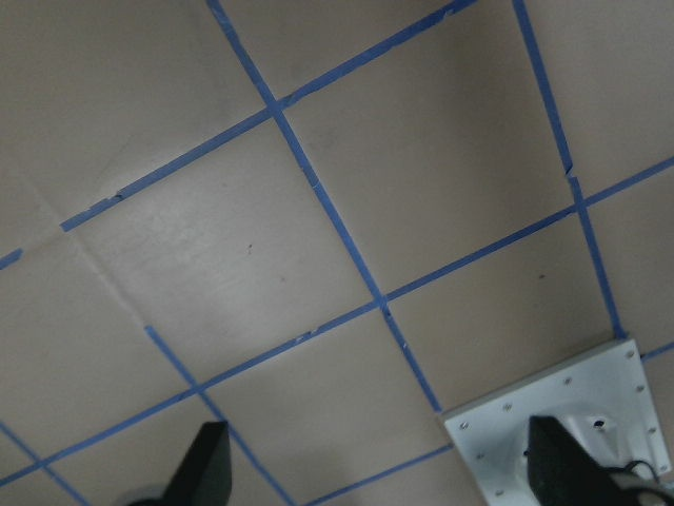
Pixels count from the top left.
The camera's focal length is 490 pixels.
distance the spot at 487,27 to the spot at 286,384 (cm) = 44.4
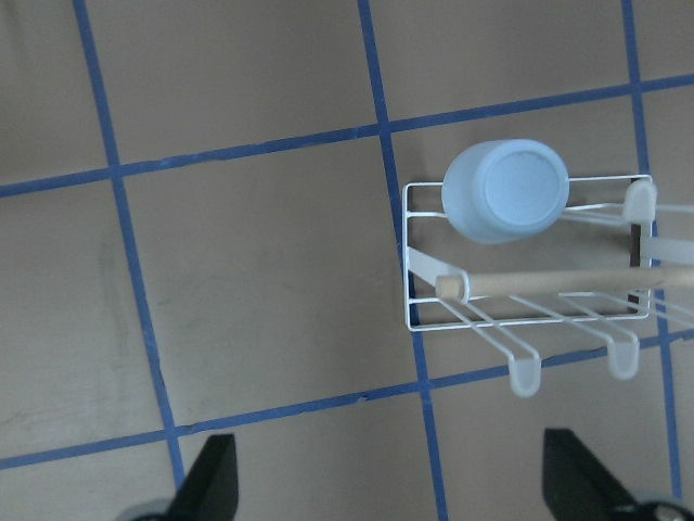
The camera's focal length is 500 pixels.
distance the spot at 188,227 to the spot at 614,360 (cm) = 35.1
